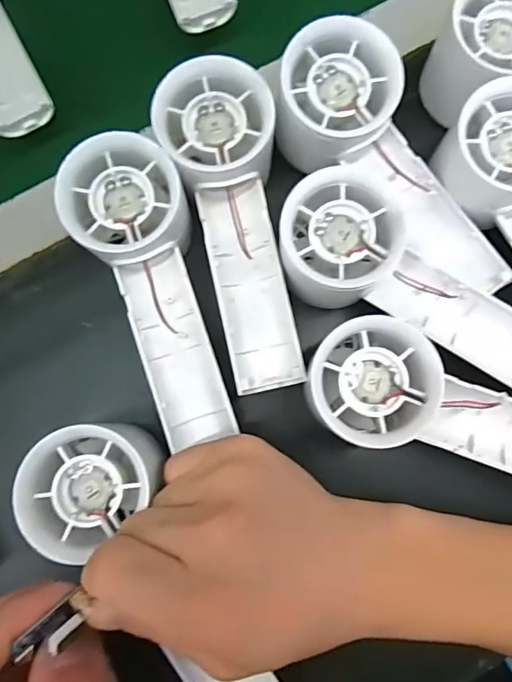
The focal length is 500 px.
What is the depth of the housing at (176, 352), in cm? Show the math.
Endpoints: (90, 137), (232, 435)
Physical span ≈ 15.8 cm
Span in the image = √((232 − 90)² + (435 − 137)²) = 330 px
Distance from the camera = focal length × physical span / span in the image = 500 × 15.8 / 330 = 23.9 cm
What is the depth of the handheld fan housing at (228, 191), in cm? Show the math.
Endpoints: (194, 57), (300, 382)
Physical span ≈ 16.7 cm
Span in the image = √((300 − 194)² + (382 − 57)²) = 342 px
Distance from the camera = focal length × physical span / span in the image = 500 × 16.7 / 342 = 24.4 cm
